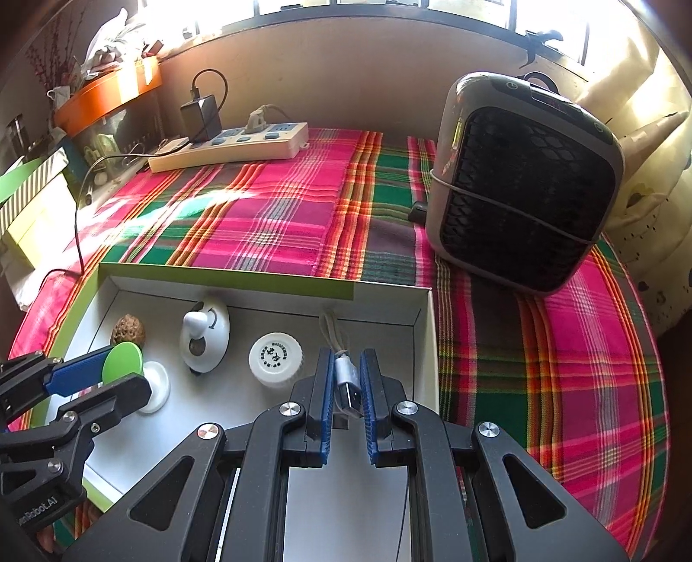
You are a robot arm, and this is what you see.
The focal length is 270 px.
Distance between the surface at (559, 328) and the surface at (233, 432) please
Roughly is fine. Use a full sentence.
The straight-line distance between the surface at (559, 328) and the surface at (233, 432) is 8 inches.
So how far is the surface at (292, 95) from the surface at (474, 169)? Roughly is fine. Use a full sentence.
The surface at (292, 95) and the surface at (474, 169) are 16 inches apart.
What's the 3D distance the surface at (489, 170) to the surface at (508, 361)? Roughly is fine. Use a full sentence.
The distance from the surface at (489, 170) to the surface at (508, 361) is 4 inches.
Tell me how much more distant the surface at (292, 95) is than the surface at (508, 361). Roughly is fine. Use a full sentence.
The surface at (292, 95) sits deeper in the scene than the surface at (508, 361), by 9 inches.
I'm trying to tell which is farther from the camera, the surface at (233, 432) or the surface at (308, 496). Use a full sentence.
Between the surface at (233, 432) and the surface at (308, 496), the one lying at greater depth is the surface at (308, 496).
